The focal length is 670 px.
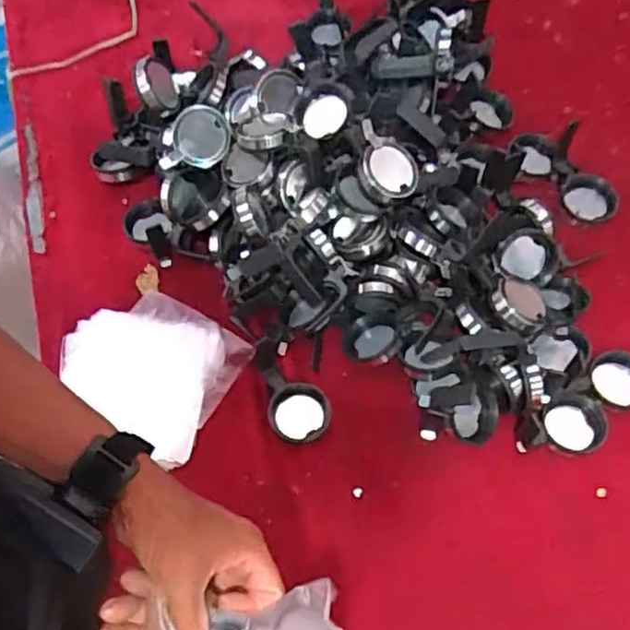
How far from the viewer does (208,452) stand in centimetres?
76.7

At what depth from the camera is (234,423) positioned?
776 mm

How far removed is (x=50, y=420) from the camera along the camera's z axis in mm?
438

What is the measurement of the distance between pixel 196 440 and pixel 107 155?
1.399 feet

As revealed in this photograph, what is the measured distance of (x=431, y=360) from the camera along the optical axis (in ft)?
2.549

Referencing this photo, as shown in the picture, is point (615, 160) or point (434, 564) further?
point (615, 160)

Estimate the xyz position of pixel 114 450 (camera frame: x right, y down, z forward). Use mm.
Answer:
(-137, 93, 443)

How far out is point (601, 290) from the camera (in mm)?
887

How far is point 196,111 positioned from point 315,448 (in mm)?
442

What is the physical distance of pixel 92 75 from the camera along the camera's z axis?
1.107 meters

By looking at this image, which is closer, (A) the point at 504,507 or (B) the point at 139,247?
(A) the point at 504,507

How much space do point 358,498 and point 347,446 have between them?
0.207ft

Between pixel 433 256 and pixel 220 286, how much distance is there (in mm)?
269

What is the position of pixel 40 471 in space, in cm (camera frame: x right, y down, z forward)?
(-19.1, 10.9, 44.7)

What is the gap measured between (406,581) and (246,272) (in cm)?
39.9

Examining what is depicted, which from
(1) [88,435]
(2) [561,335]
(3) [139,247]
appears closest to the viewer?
(1) [88,435]

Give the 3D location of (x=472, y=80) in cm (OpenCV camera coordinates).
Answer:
(21.5, -31.5, 101.1)

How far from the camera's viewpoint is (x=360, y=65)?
977 millimetres

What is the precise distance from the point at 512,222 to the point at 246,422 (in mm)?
383

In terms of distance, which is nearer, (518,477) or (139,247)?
(518,477)

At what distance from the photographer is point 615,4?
1.177 meters

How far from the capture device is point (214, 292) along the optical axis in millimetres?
874

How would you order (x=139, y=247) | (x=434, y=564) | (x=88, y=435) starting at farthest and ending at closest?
(x=139, y=247) → (x=434, y=564) → (x=88, y=435)
